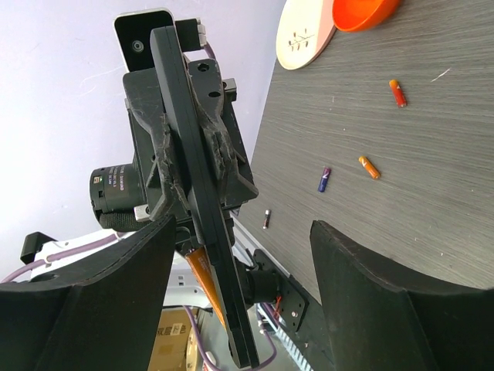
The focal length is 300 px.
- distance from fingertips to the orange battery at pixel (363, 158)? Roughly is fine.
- The orange battery at pixel (363, 158) is 14 inches away.
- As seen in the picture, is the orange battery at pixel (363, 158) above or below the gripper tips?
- In the picture, the orange battery at pixel (363, 158) is above the gripper tips.
